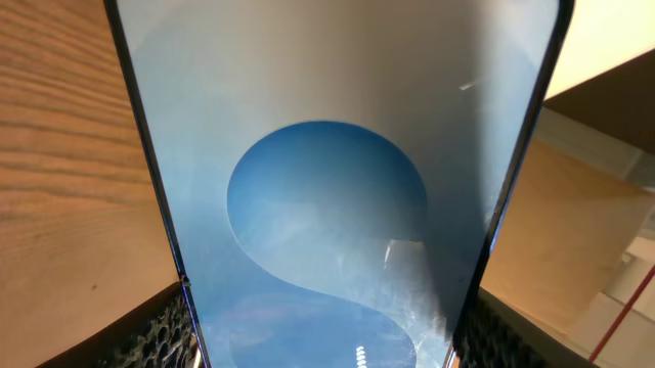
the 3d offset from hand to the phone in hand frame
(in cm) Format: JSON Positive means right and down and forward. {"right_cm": 0.2, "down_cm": -5.6, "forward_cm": -0.7}
